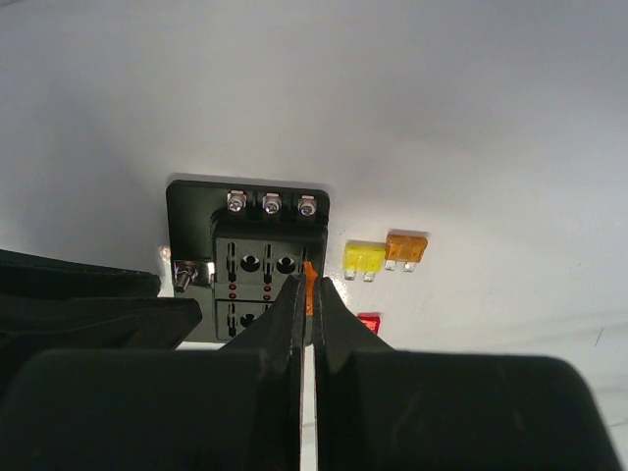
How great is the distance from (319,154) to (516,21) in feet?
0.294

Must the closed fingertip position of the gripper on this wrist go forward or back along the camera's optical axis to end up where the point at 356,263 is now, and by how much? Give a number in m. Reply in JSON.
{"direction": "forward", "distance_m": 0.036}

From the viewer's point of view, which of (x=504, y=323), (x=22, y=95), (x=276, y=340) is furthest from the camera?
(x=504, y=323)

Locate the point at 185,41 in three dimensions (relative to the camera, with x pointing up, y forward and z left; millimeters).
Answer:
(73, 142, 48)

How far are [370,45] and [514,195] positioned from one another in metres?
0.094

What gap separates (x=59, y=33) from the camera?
0.139 meters

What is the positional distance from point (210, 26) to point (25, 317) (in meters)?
0.112

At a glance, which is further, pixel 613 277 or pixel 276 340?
pixel 613 277

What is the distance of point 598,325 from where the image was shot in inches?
8.44

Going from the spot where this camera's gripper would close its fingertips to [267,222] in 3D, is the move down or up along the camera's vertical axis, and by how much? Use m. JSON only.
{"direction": "up", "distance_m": 0.025}

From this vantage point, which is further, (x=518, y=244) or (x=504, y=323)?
(x=504, y=323)

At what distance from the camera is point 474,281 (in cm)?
19.6

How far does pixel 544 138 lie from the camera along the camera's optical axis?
0.539ft

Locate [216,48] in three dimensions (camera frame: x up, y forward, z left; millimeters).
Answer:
(71, 143, 38)

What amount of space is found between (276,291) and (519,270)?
12.4 cm

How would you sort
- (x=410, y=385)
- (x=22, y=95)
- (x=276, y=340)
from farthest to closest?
(x=22, y=95), (x=276, y=340), (x=410, y=385)

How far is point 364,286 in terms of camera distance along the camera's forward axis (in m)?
0.194

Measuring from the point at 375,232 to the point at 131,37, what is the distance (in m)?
0.125

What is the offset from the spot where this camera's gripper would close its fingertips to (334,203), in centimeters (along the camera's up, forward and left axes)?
(3.3, 2.4, -1.3)

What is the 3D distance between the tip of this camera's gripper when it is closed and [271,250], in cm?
2.1

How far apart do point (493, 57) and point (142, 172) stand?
149 millimetres

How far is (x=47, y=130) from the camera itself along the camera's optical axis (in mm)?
153

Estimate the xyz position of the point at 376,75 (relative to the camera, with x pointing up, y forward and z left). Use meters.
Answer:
(0.064, 0.150, -0.023)

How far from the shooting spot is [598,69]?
15.2 cm

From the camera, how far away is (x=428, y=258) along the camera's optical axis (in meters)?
0.189

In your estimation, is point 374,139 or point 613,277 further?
point 613,277

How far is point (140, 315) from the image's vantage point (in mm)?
134
